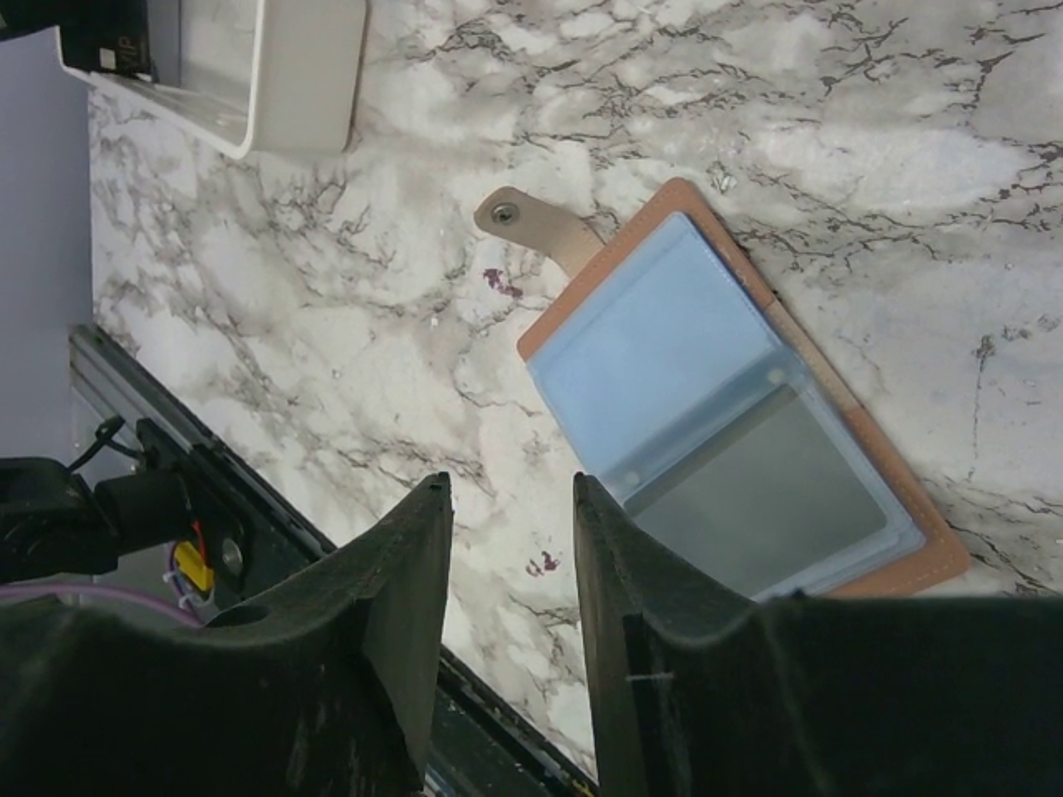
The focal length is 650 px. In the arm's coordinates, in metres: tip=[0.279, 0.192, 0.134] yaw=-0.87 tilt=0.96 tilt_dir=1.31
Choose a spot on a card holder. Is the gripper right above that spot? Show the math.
Card holder: at (718, 440)
Where the gripper would land: (715, 422)
Gap right in the image ≈ 0.001 m
Gap up in the image ≈ -0.006 m
Image right, in the arm's axes = (cos(yaw), sin(yaw)) = (cos(-0.87), sin(-0.87)) = (0.645, -0.764)
Image up, in the arm's axes = (-sin(yaw), cos(yaw)) = (0.764, 0.645)
Move = gap right × image right + gap up × image up = 0.001 × (0.645, -0.764) + (-0.006) × (0.764, 0.645) = (-0.004, -0.005) m
New position = tip + move = (0.279, 0.192) + (-0.004, -0.005) = (0.275, 0.187) m
Distance to move = √((-0.004)² + (-0.005)²) = 0.006 m
Lined up (within 0.02 m)? 0.006 < 0.02, so yes
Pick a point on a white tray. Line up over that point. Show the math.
White tray: at (268, 65)
Where the gripper would land: (715, 422)
Gap right in the image ≈ -0.197 m
Gap up in the image ≈ 0.156 m
Image right, in the arm's axes = (cos(yaw), sin(yaw)) = (cos(-0.87), sin(-0.87)) = (0.645, -0.764)
Image up, in the arm's axes = (-sin(yaw), cos(yaw)) = (0.764, 0.645)
Move = gap right × image right + gap up × image up = -0.197 × (0.645, -0.764) + 0.156 × (0.764, 0.645) = (-0.008, 0.251) m
New position = tip + move = (0.279, 0.192) + (-0.008, 0.251) = (0.271, 0.443) m
Distance to move = √((-0.008)² + 0.251²) = 0.251 m
Lined up before moving (within 0.02 m)? 0.251 ≥ 0.02, so no
